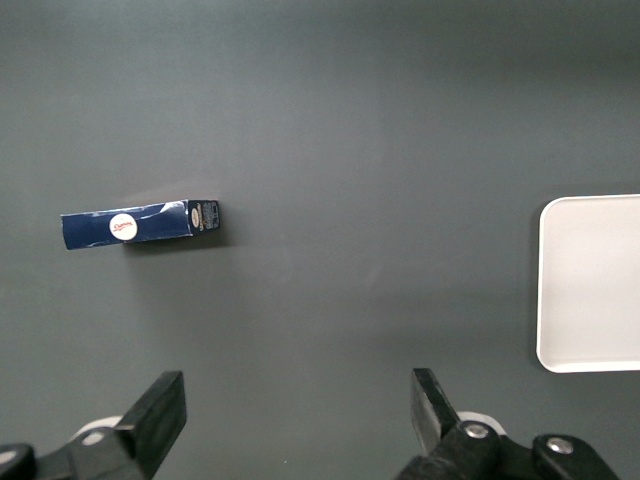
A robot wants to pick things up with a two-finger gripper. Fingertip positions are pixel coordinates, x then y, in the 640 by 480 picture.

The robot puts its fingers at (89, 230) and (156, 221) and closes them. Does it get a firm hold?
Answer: No

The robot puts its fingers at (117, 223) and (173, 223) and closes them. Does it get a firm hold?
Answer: No

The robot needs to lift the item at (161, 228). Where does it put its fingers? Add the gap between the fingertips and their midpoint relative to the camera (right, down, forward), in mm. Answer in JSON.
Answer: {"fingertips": [[134, 198], [142, 248]], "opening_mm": 61, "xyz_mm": [-224, -26, 469]}

